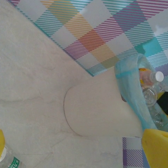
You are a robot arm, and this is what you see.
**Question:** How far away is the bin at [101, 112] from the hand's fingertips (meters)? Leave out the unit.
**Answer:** 0.34

